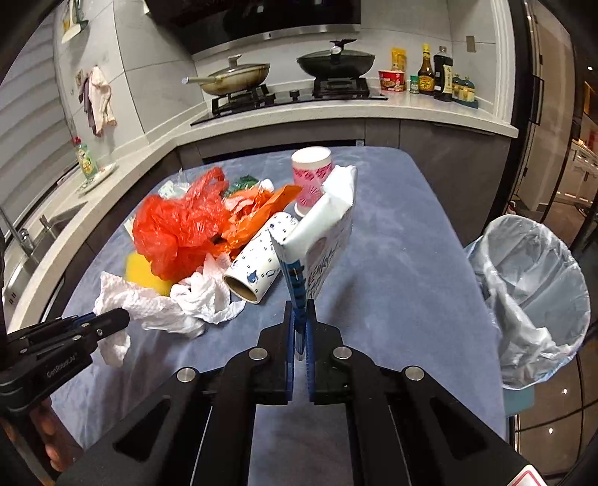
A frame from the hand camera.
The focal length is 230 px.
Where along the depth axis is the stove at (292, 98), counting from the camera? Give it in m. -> 0.719 meters
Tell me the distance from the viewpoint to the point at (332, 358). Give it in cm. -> 7.8 centimeters
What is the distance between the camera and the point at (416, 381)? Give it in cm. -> 6.3 centimeters
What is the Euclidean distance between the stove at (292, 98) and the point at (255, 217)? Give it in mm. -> 697 millimeters
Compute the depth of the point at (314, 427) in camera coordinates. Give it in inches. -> 5.7 inches
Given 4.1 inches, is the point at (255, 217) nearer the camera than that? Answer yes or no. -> no
